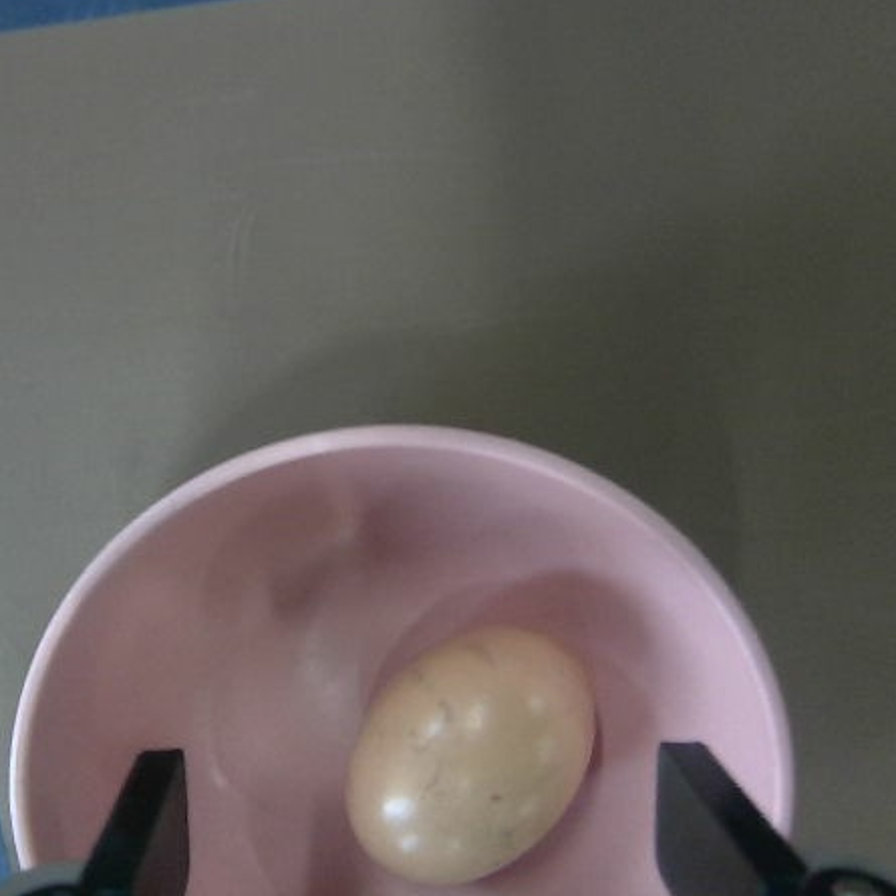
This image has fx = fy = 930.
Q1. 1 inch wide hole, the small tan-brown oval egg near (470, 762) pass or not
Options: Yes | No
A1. No

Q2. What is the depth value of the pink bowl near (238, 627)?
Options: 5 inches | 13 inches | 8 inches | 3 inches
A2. 8 inches

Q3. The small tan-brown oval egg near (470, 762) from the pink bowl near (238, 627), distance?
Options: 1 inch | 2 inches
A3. 2 inches

